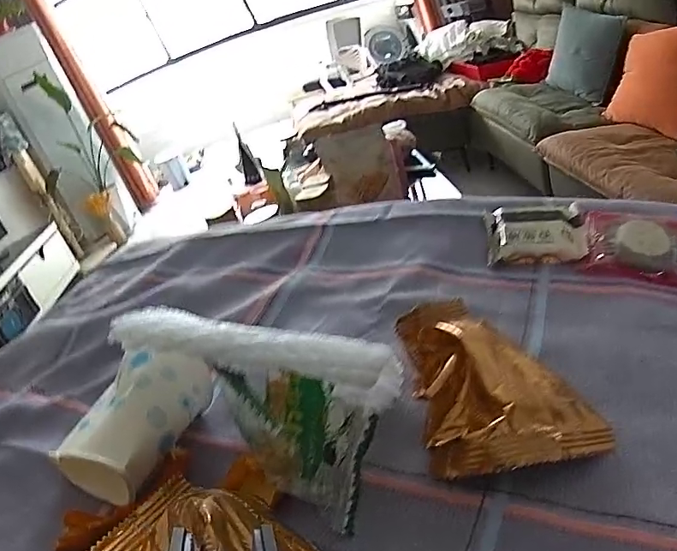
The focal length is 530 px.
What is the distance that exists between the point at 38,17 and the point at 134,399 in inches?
154.61

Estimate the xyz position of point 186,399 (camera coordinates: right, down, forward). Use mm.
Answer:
(-67, 54, 220)

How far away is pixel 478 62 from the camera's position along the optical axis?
7.986 ft

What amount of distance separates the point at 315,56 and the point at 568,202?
4.654 m

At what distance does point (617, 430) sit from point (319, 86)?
13.052ft

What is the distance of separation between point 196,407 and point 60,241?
117.68 inches

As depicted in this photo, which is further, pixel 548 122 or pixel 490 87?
pixel 490 87

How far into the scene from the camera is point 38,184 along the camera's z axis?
2890 mm

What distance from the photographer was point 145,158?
3.909m

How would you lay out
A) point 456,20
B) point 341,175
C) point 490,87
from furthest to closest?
point 456,20, point 490,87, point 341,175

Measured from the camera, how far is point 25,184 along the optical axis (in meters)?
2.984

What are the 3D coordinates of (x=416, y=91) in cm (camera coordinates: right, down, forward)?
(39.4, -87.6, 237.4)

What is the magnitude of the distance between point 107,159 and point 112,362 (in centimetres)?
344.6

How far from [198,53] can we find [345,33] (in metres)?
1.625

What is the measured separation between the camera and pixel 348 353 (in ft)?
0.652

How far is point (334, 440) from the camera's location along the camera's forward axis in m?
0.190

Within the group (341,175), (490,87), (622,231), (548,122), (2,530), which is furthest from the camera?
(490,87)

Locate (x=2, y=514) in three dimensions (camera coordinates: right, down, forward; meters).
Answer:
(-0.185, 0.127, 0.226)

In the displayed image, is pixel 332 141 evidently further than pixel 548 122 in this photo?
No

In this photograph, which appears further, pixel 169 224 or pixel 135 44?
pixel 135 44

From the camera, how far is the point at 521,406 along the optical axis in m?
0.182

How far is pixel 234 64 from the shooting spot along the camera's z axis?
457.5cm

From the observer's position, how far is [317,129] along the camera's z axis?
215.4 cm
